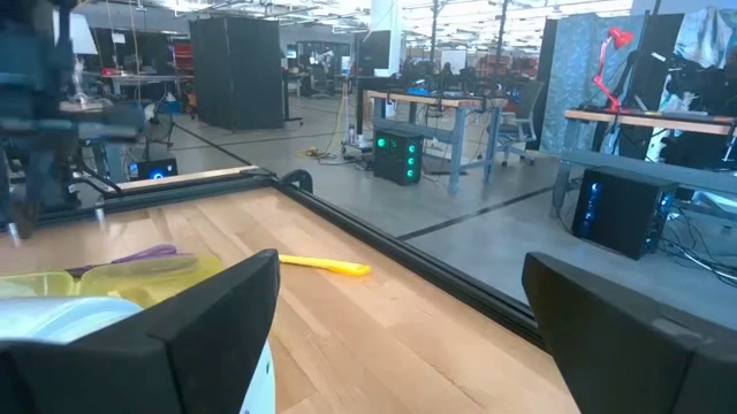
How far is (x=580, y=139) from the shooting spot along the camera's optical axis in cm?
313.1

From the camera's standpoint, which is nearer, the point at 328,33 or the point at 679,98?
the point at 679,98

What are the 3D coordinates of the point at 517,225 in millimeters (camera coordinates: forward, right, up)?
(2964, 1181, -161)

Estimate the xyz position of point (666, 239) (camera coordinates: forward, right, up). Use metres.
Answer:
(2.626, 2.112, -0.243)

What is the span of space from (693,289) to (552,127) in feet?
10.957

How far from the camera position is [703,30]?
9.572 ft

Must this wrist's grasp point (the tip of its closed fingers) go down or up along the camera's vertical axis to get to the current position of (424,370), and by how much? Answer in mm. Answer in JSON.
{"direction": "down", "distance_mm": 126}

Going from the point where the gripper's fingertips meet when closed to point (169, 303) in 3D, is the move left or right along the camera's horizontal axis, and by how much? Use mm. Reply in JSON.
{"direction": "left", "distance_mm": 49}

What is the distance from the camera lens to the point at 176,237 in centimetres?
55.8

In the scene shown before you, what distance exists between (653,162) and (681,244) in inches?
24.30

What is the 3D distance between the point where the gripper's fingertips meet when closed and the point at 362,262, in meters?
0.400

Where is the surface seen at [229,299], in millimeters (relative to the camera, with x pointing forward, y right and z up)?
(75, -28, -19)

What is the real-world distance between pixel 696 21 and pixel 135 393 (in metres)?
4.225

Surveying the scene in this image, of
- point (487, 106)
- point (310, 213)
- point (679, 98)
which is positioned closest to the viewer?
point (310, 213)

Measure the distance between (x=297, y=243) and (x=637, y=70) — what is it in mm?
3609

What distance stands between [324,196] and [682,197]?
2.838 m

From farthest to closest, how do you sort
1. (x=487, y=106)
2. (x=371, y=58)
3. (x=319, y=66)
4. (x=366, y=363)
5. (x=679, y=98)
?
1. (x=319, y=66)
2. (x=371, y=58)
3. (x=487, y=106)
4. (x=679, y=98)
5. (x=366, y=363)

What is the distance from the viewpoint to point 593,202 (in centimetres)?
268.6

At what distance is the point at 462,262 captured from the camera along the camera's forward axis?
2378mm

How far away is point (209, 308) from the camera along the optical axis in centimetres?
6.9

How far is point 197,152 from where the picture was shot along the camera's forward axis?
4465 mm

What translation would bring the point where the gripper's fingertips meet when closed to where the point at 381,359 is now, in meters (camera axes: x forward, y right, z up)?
(0.228, 0.001, -0.121)

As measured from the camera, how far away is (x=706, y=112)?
2.553 meters

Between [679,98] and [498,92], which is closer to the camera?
[679,98]

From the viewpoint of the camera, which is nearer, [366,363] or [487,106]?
[366,363]

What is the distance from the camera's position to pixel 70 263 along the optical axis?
475 millimetres

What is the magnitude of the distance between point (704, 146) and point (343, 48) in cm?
427.6
